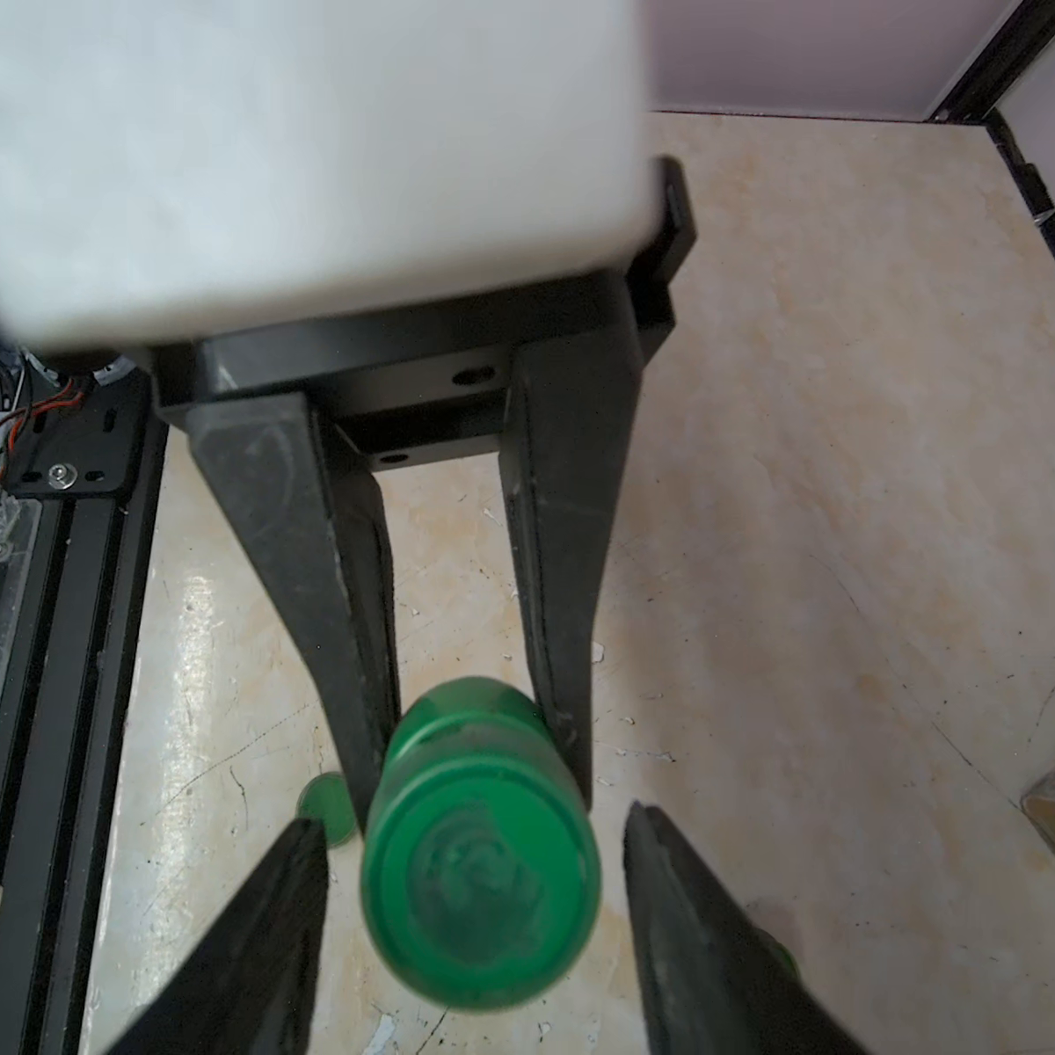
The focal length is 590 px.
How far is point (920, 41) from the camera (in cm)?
56.0
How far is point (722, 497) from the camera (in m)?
0.395
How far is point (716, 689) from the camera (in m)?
0.348
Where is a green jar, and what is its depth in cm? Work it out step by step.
Location: (478, 891)
Endpoints: (366, 844), (595, 844)
Size in pixels = 595 − 366 = 229 px
Real size ≈ 3.1 cm
Depth = focal length × real size ÷ size in pixels = 590 × 3.1 ÷ 229 = 8.0 cm
